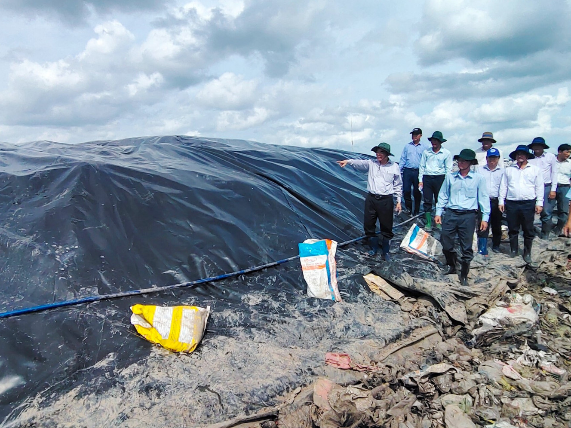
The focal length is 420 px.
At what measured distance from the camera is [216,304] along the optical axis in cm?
429

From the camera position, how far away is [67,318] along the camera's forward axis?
11.8ft

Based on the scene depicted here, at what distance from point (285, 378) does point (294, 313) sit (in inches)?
40.0

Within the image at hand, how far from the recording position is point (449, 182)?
557 cm

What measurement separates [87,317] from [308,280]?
2.39m

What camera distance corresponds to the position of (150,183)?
5.58 m

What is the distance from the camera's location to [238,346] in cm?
379

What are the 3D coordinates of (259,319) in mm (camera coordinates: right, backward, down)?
(-270, -4235, 1092)

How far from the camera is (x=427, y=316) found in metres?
4.72

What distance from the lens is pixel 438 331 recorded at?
175 inches

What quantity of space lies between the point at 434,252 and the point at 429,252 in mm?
89

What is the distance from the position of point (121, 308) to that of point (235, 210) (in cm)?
234

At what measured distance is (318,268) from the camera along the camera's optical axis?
16.1ft

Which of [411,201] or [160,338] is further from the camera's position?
[411,201]

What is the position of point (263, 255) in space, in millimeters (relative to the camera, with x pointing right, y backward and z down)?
(-277, -5217, 525)

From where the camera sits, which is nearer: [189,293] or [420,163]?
[189,293]

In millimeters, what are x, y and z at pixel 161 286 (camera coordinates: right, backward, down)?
(-1284, -4252, 759)

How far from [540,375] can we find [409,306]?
1550mm

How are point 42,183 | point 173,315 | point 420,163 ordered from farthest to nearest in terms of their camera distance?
point 420,163, point 42,183, point 173,315

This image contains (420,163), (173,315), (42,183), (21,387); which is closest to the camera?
(21,387)

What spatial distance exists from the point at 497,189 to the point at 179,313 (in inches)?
203

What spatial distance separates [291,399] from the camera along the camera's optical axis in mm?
3335

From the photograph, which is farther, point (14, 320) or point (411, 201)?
point (411, 201)
